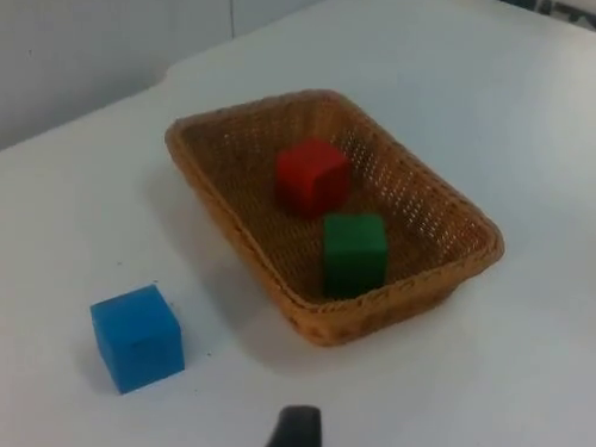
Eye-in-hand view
If you stretched a string from the basket at pixel (446, 272) straight to the blue cube at pixel (136, 337), how long would it be? -> About 23.0cm.
If you stretched a string from the spot at pixel (126, 268) straight to the spot at pixel (5, 162), how long would it be? -> About 21.8cm.
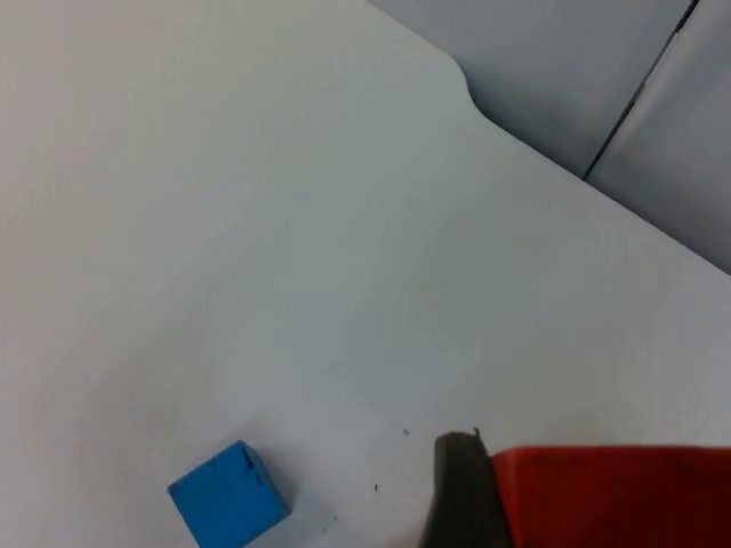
If you stretched a string from the blue cube at pixel (225, 494) straight to the spot at pixel (616, 367), how long would it be? -> About 26.7cm.
If you stretched a string from the spot at pixel (62, 477) straight to the spot at pixel (551, 400), how long would it be? -> About 32.2cm.
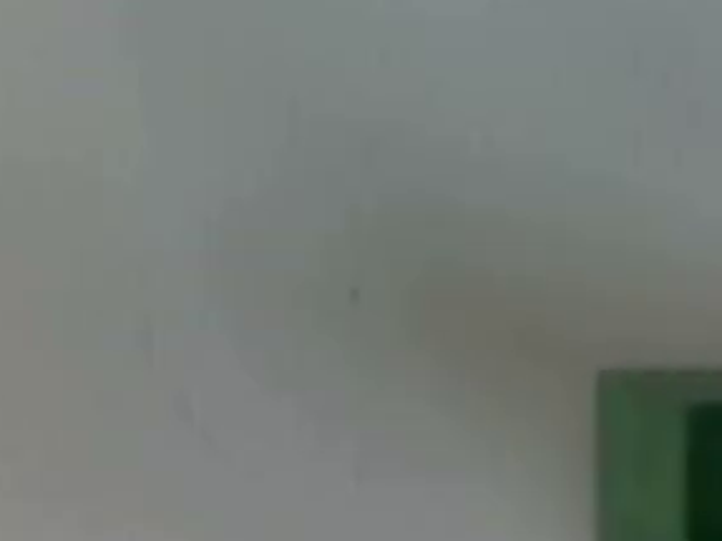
If you stretched a string from the spot at pixel (539, 127) straight to the spot at pixel (23, 28), how long would it be? -> About 6.1cm.
If you stretched a string from the spot at pixel (94, 486) straight to the spot at pixel (378, 459), how long would it be? -> About 3.3cm.
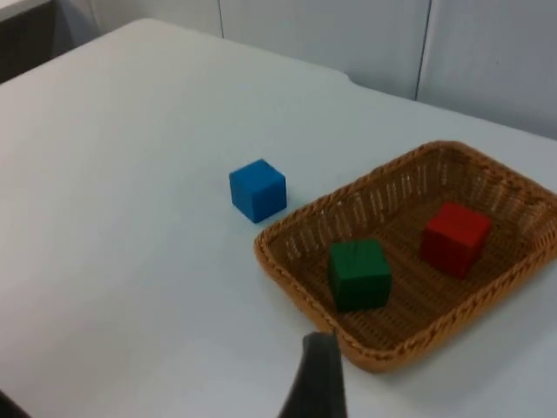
If you stretched a string from the spot at pixel (385, 376) straight to the spot at pixel (403, 204), how long would it be? -> About 22.1cm.
If you stretched a string from the spot at pixel (171, 28) straight to the spot at pixel (390, 247), how long would it be? -> About 72.9cm.
